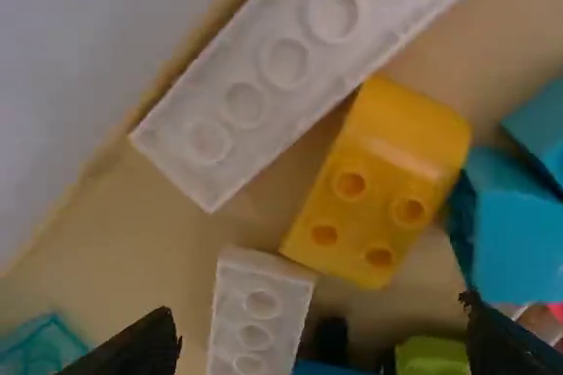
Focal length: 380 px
If you traced a finger across the picture starting from its right side, would it hit the yellow brick seen at <388, 174> after the blue curved block seen at <524, 249>?
yes

If this photo were mirrored left to right, would the yellow brick seen at <388, 174> end up on the right half?
no

Which direction, right or left, would you tug the blue curved block seen at <524, 249> to get it nearer the middle of the image?
left

